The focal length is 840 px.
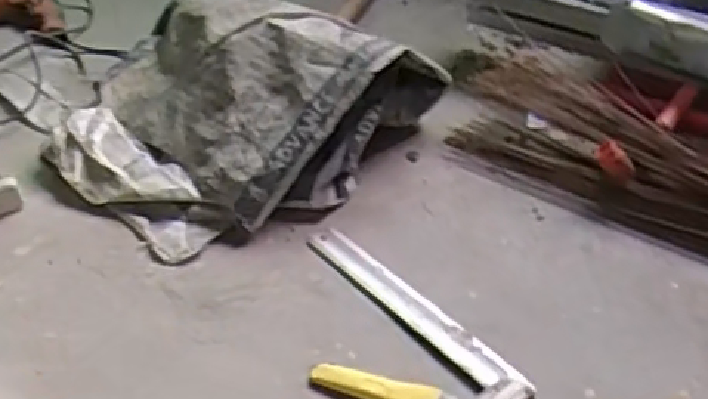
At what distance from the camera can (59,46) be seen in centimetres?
145.5

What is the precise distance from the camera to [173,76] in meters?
1.213

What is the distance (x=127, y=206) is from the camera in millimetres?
1094

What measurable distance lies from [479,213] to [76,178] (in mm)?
545

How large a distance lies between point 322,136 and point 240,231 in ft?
0.513

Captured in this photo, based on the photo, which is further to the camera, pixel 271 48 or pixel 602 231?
pixel 271 48

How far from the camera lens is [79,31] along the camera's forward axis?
1.489 m

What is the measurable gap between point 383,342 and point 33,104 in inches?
28.73

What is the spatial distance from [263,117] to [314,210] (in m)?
0.136

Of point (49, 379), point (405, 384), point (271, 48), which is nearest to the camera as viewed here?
point (405, 384)

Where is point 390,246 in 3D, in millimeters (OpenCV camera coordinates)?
(45, 56, 1013)

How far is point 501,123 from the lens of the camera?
1.145 meters

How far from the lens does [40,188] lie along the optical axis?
1.159 meters

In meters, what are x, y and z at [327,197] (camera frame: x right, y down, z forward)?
(-0.034, -0.003, 1.073)

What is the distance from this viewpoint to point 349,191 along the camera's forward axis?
107.8cm

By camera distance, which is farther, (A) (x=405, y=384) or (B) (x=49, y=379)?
(B) (x=49, y=379)

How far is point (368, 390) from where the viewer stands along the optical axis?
0.847 metres

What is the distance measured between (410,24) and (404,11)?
0.026 m

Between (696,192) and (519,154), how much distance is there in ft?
0.752

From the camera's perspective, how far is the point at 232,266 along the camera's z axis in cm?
101.0

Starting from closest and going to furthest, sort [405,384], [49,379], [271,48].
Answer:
[405,384]
[49,379]
[271,48]

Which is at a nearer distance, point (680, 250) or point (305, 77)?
point (680, 250)

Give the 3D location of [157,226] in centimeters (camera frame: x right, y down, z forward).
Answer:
(-24.7, 3.4, 106.6)
